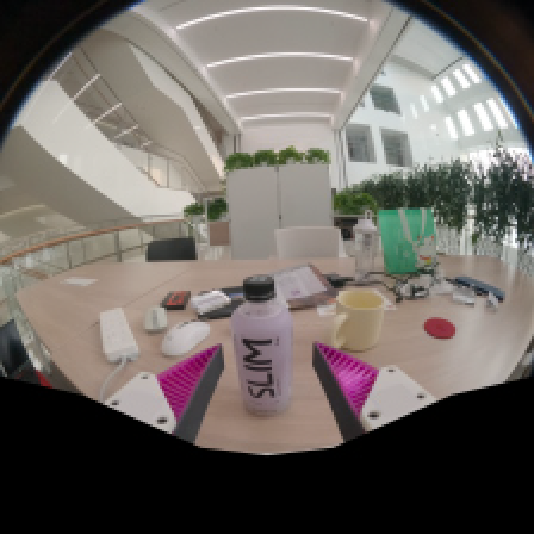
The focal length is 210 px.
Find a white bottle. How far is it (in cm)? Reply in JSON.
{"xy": [263, 330], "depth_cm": 16.5}
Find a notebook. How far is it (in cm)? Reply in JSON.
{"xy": [303, 287], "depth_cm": 59.4}
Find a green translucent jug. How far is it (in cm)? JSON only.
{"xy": [406, 239], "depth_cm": 66.9}
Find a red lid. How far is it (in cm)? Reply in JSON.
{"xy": [439, 327], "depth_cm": 31.9}
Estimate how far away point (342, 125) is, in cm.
576.0
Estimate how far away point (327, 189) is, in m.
2.80
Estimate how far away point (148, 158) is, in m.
4.23
